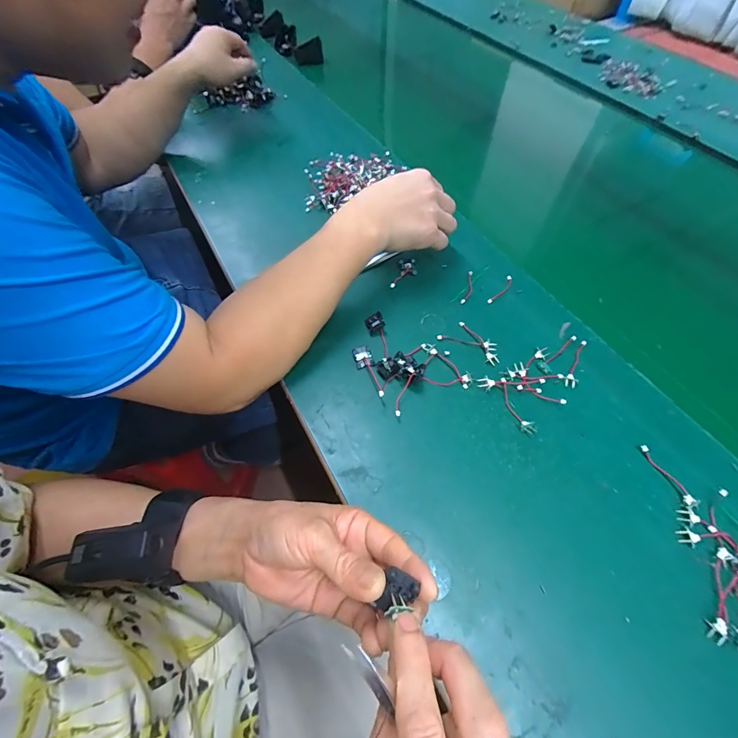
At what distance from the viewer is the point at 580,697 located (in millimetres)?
263

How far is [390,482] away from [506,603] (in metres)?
0.132

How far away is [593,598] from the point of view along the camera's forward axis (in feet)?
0.956

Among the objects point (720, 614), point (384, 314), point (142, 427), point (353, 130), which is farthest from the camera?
point (353, 130)

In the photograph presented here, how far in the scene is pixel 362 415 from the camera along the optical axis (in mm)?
381

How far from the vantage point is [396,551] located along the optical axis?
0.233 meters

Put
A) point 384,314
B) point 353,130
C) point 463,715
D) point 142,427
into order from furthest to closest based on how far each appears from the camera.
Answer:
point 353,130
point 142,427
point 384,314
point 463,715

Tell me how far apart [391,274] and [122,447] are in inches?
18.10

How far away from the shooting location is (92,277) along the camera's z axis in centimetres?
26.4

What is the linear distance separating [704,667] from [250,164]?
2.701ft

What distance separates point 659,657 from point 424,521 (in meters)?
0.194

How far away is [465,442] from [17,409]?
18.17 inches

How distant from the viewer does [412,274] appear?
1.580ft

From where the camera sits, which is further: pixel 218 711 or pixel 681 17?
pixel 681 17

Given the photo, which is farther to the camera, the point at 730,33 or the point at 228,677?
the point at 730,33

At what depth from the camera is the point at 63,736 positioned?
0.524 ft

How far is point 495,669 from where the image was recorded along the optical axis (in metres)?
0.270

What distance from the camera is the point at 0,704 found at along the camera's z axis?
15.0 cm

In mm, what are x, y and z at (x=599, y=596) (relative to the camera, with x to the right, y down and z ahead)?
(186, 183, 292)

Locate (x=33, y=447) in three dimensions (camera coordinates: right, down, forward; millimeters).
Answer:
(-424, 99, 457)

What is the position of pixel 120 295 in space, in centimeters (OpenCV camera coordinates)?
(-19.2, -5.7, 28.0)

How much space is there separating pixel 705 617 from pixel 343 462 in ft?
1.029

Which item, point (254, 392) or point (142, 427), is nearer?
point (254, 392)
